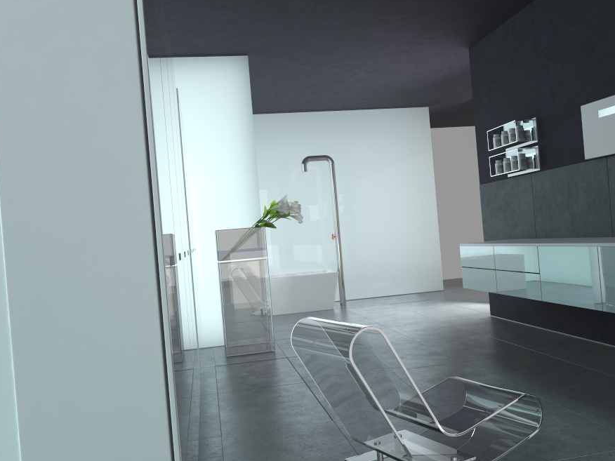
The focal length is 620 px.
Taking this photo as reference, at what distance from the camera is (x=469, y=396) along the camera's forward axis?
3.65 metres

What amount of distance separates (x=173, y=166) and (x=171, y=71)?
1.10 metres

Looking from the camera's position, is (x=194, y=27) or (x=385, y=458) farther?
(x=194, y=27)

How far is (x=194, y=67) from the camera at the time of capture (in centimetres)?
813

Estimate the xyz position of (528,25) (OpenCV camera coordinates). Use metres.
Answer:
(2.56, -2.38, 7.15)

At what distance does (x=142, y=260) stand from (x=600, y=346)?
5664mm

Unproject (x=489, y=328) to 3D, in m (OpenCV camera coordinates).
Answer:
(2.27, 1.22, 7.67)

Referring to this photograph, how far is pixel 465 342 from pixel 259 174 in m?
6.26

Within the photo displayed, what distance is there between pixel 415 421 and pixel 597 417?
1.45 meters

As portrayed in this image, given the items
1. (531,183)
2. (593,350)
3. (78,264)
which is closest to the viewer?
(78,264)

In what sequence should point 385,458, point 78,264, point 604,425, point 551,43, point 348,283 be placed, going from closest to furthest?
point 78,264
point 385,458
point 604,425
point 551,43
point 348,283

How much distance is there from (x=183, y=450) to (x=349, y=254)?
1058cm

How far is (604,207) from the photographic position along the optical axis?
6.01 m

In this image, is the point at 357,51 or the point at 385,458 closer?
the point at 385,458

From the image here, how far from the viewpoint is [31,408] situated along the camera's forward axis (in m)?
1.62

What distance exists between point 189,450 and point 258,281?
523 cm

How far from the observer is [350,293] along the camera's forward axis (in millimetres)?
12321

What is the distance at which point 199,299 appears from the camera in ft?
22.7

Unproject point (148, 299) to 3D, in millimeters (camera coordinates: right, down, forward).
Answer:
(-425, 186, 1677)

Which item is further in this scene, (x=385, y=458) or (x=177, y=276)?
(x=385, y=458)

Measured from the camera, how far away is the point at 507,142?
751 cm

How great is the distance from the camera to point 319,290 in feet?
36.1

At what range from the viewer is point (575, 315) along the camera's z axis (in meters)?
6.66
